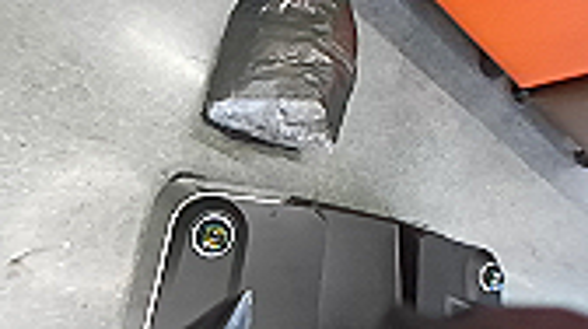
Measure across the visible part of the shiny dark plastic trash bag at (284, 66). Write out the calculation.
True span ~ 24.0 cm
Edge pixels: (222, 50), (351, 83)
Span in pixels = sqrt((351 - 222)**2 + (83 - 50)**2) = 133 px
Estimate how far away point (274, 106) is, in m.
0.645
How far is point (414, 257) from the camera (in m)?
0.575
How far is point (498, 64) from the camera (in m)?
0.978
